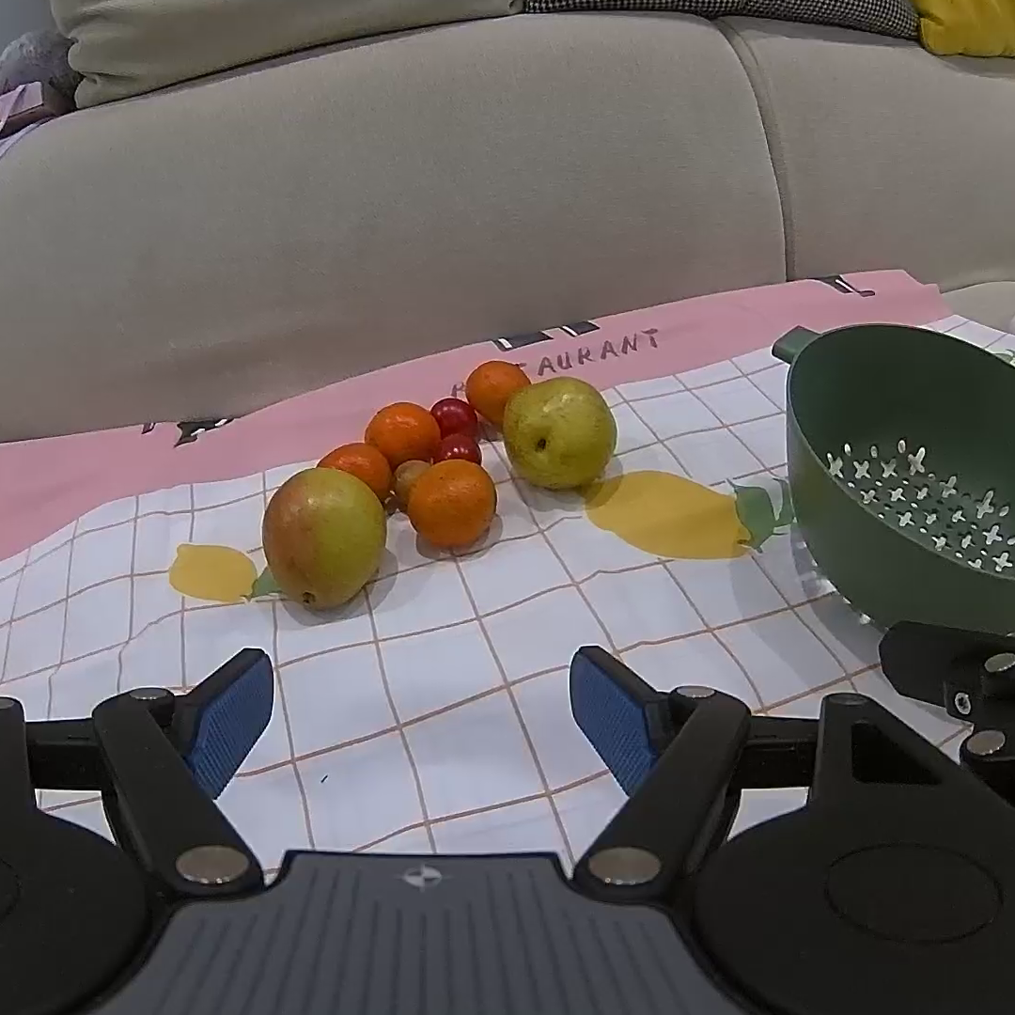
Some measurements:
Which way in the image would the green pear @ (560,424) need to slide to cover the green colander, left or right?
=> right
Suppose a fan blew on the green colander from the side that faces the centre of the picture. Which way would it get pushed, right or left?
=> right
